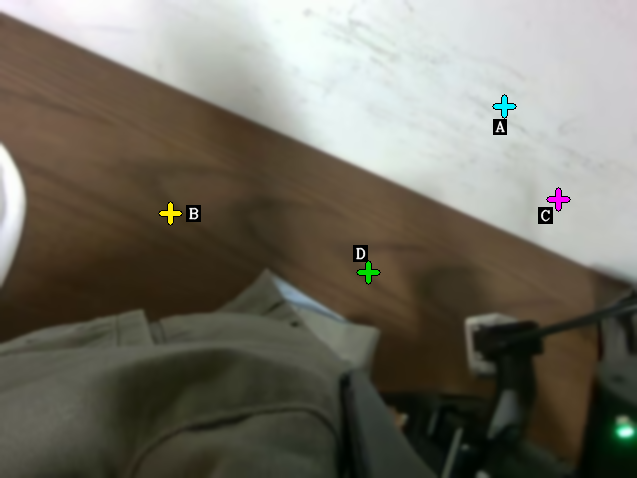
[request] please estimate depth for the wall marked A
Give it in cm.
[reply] 35.9 centimeters
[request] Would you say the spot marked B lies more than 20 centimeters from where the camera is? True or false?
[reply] True
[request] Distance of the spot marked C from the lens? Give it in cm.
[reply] 44.9 centimeters
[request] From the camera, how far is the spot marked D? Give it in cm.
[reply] 42.9 centimeters
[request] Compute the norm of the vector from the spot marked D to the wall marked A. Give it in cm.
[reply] 19.5 centimeters
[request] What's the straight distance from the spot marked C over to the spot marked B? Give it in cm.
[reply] 39.0 centimeters
